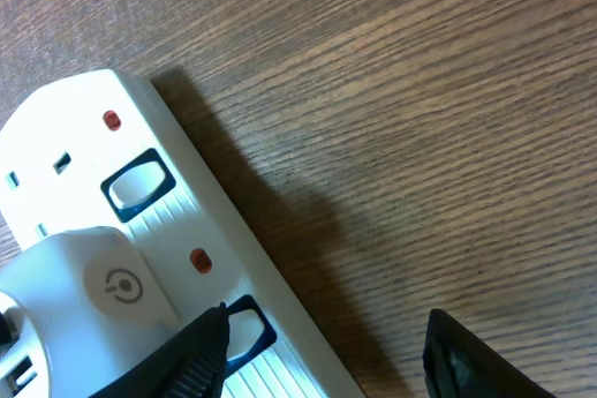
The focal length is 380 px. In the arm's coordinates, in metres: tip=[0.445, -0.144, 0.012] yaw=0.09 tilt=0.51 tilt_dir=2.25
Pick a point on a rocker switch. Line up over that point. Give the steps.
Rocker switch: at (136, 181)
Going straight down, the gripper lands at: (347, 301)
Gap right in the image ≈ -0.063 m
Gap up in the image ≈ 0.037 m
Image right, in the arm's axes = (cos(yaw), sin(yaw)) = (cos(0.09), sin(0.09)) = (0.996, 0.090)
Image up, in the arm's axes = (-sin(yaw), cos(yaw)) = (-0.090, 0.996)
Move = gap right × image right + gap up × image up = -0.063 × (0.996, 0.090) + 0.037 × (-0.090, 0.996) = (-0.066, 0.031) m
Target = tip + move = (0.445, -0.144) + (-0.066, 0.031) = (0.379, -0.113) m
Length of the move = √((-0.066)² + 0.031²) = 0.073 m
Lined up to begin with (within 0.02 m)? 0.073 ≥ 0.02, so no
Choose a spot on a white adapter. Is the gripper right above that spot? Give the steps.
White adapter: at (89, 288)
Going straight down, the gripper lands at: (347, 301)
Gap right in the image ≈ -0.050 m
Gap up in the image ≈ 0.012 m
Image right, in the arm's axes = (cos(yaw), sin(yaw)) = (cos(0.09), sin(0.09)) = (0.996, 0.090)
Image up, in the arm's axes = (-sin(yaw), cos(yaw)) = (-0.090, 0.996)
Move = gap right × image right + gap up × image up = -0.050 × (0.996, 0.090) + 0.012 × (-0.090, 0.996) = (-0.051, 0.007) m
Target = tip + move = (0.445, -0.144) + (-0.051, 0.007) = (0.394, -0.137) m
Length of the move = √((-0.051)² + 0.007²) = 0.051 m
Lined up (within 0.02 m)? 0.051 ≥ 0.02, so no
